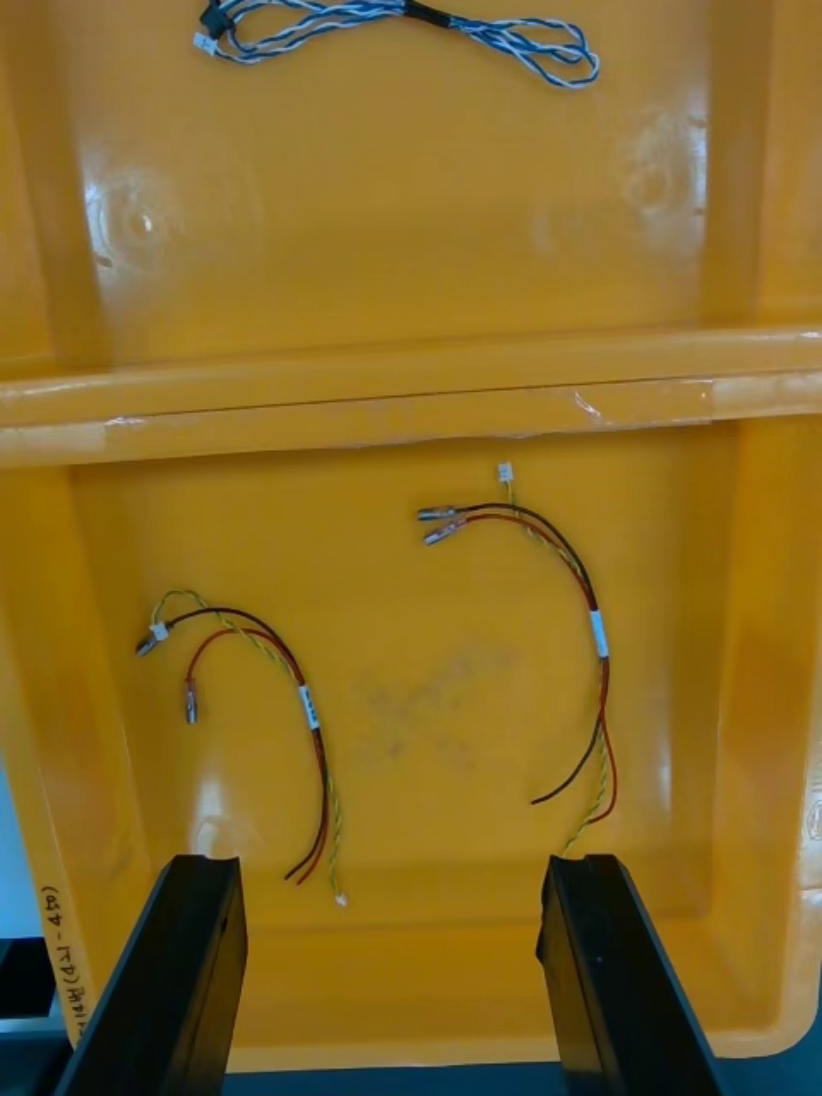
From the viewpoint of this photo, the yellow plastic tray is 286 mm away.
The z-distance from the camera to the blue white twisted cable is 257 mm.
